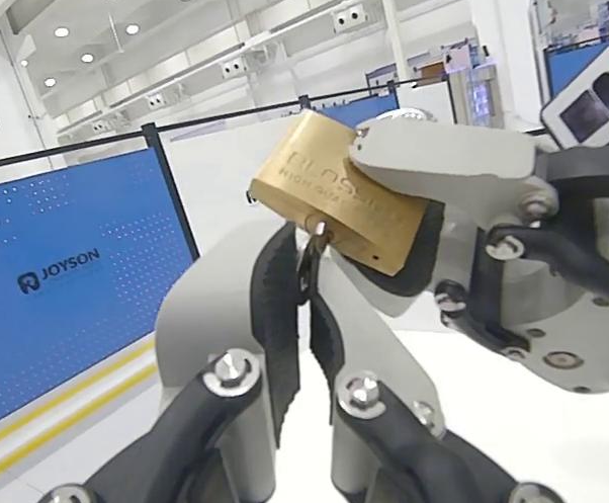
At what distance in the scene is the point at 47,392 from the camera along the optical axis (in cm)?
214.0

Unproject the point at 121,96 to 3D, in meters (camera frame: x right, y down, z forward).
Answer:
(-2.614, -2.214, 7.009)

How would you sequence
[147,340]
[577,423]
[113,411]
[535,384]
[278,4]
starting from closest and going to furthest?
[577,423] < [535,384] < [113,411] < [147,340] < [278,4]

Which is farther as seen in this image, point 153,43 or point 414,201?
point 153,43

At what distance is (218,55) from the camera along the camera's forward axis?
680.5 cm

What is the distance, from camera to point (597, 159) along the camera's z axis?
118mm

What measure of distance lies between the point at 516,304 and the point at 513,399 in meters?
0.430

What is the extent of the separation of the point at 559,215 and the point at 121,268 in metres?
2.542

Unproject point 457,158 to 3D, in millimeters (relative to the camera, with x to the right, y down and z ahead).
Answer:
(39, -24, 124)

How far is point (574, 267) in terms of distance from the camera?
120mm

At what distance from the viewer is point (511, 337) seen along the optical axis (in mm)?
152

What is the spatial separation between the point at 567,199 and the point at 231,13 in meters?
7.559

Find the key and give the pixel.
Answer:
(316,245)

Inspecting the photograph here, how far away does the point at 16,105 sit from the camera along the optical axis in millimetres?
6344

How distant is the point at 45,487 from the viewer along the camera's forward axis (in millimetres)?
1644

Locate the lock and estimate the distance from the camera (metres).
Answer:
(341,194), 0.127 metres

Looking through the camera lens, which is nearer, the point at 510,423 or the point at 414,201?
the point at 414,201

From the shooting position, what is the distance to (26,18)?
6.674m

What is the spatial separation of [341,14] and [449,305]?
273.11 inches
